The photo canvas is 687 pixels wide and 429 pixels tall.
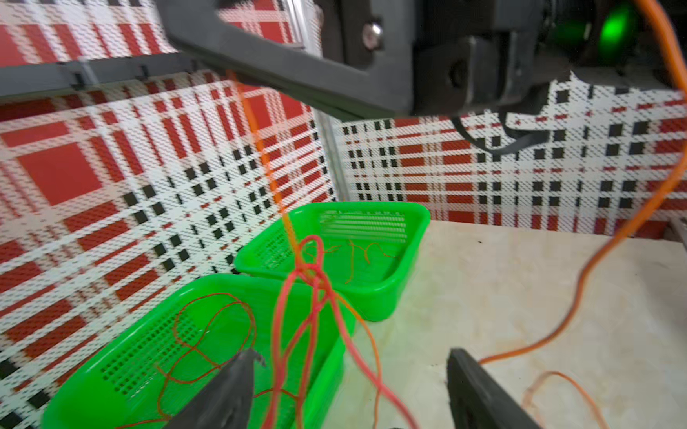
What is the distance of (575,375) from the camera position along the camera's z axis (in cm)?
30.4

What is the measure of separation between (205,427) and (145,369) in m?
0.511

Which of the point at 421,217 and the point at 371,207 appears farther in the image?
the point at 371,207

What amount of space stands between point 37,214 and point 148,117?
0.673 ft

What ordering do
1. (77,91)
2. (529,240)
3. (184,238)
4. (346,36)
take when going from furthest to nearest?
1. (184,238)
2. (529,240)
3. (77,91)
4. (346,36)

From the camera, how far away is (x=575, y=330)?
34.6 centimetres

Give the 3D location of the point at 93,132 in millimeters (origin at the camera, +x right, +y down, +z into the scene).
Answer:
(-391, -121, 426)

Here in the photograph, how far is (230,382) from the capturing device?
0.078 metres

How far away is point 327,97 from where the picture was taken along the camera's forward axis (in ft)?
0.311

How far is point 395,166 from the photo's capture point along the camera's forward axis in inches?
29.30

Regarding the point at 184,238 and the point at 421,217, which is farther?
the point at 184,238

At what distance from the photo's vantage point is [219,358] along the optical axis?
45.8 cm

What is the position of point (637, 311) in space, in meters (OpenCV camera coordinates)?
(0.398, 0.122, 0.346)

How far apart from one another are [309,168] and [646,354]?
73.0 centimetres

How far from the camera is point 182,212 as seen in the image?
1.782ft

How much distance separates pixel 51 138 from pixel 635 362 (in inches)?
31.87

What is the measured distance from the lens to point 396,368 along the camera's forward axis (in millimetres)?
368

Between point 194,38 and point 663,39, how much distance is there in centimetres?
16.9

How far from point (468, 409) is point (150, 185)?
22.81 inches

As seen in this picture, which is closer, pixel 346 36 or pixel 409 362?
pixel 346 36

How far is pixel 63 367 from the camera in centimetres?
42.9

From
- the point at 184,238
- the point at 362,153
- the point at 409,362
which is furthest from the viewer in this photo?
the point at 362,153

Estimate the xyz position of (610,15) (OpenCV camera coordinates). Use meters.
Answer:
(0.113, -0.079, 0.108)
